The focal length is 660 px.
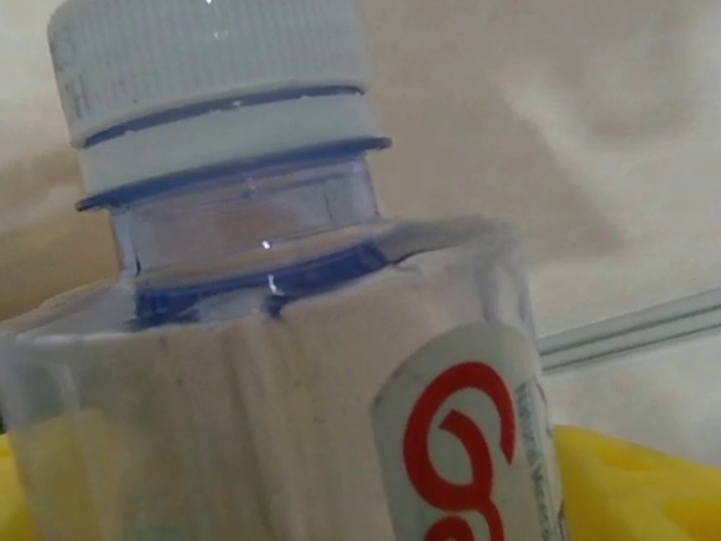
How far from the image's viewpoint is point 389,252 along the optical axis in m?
0.065

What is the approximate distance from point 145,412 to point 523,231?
0.539m

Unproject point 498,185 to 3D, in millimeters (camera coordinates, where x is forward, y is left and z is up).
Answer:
(513, -106, 66)

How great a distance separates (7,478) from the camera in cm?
7.1

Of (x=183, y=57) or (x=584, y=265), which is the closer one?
(x=183, y=57)

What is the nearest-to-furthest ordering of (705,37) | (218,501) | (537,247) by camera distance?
(218,501) → (705,37) → (537,247)

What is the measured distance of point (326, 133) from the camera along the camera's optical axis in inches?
2.75

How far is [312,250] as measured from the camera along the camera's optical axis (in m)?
0.065

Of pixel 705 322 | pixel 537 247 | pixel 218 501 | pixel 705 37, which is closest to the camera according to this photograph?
pixel 218 501

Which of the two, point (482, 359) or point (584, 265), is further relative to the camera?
point (584, 265)

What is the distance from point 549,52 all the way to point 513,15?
0.038 m

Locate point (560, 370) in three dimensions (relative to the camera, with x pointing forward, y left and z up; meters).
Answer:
(0.776, -0.230, -0.115)

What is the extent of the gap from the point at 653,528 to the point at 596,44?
1.231 ft

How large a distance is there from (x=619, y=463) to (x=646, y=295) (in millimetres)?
650

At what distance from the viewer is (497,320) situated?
0.209 feet

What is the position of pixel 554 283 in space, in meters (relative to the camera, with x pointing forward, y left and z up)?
(0.658, -0.189, -0.013)

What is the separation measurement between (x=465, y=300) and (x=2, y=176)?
125 millimetres

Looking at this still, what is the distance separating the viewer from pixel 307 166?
6.9cm

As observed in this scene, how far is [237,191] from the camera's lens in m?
0.066

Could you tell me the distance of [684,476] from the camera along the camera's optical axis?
0.077 meters

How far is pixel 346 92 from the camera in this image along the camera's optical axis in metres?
0.073

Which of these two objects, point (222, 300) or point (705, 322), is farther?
point (705, 322)

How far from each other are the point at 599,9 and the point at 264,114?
0.356 meters
